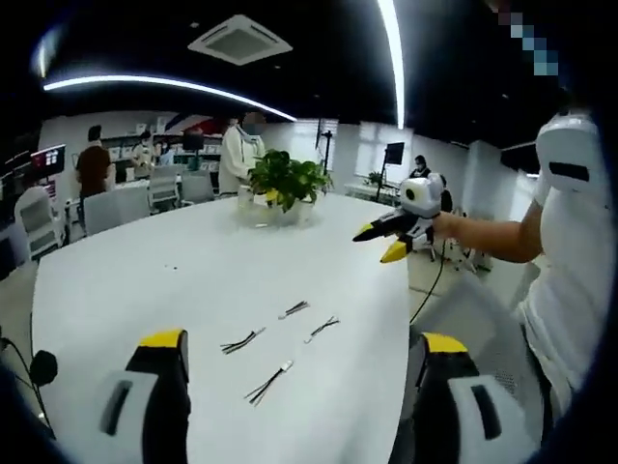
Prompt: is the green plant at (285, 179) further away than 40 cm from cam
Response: yes

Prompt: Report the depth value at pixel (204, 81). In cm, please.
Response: 280.9 cm

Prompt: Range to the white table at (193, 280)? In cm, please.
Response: 44.3 cm

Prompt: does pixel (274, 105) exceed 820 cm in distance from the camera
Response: no

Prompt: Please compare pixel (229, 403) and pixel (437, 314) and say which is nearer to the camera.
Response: pixel (229, 403)

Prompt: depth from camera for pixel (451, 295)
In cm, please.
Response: 31.7 cm

